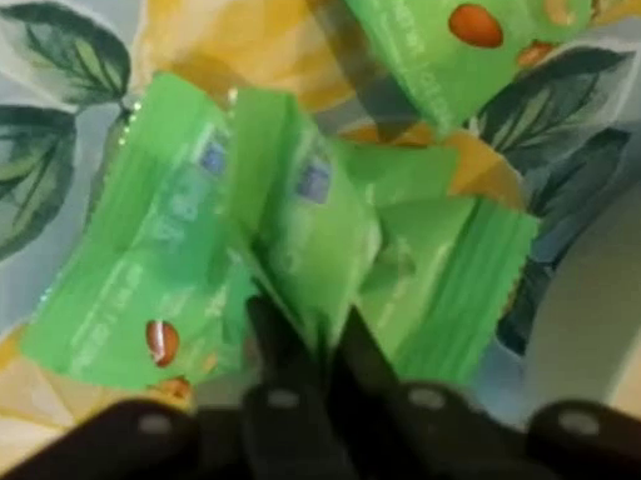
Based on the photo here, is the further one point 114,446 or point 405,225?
point 405,225

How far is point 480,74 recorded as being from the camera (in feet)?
0.76

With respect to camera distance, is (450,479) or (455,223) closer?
(450,479)

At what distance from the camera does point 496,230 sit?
0.725 ft

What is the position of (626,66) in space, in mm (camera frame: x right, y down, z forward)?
(80, -46, 267)

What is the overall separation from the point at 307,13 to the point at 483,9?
0.04 meters

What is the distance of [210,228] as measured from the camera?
0.21 m

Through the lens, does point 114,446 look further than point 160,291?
No

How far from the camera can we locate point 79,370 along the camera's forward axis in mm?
231

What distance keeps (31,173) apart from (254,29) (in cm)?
6.6

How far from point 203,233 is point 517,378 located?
12.4 cm

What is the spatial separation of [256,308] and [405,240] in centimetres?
6.7

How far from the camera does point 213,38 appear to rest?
22.7cm

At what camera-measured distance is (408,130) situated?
0.828ft

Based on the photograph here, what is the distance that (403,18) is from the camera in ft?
0.73

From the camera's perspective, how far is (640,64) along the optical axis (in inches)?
10.57

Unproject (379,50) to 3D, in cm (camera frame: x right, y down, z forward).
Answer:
(1.3, -4.5, 22.6)
